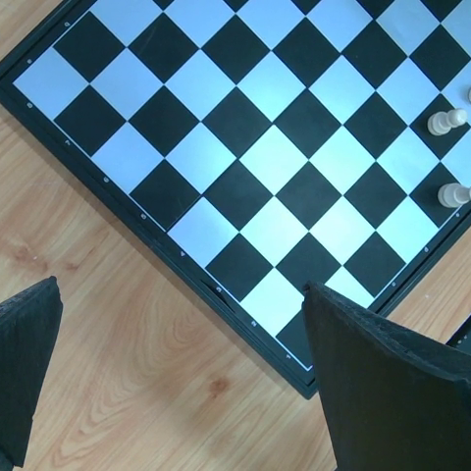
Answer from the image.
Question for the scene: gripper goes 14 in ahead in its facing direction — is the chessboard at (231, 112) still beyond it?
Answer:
No
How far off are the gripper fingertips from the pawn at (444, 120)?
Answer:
254 mm
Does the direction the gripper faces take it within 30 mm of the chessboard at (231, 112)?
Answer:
No
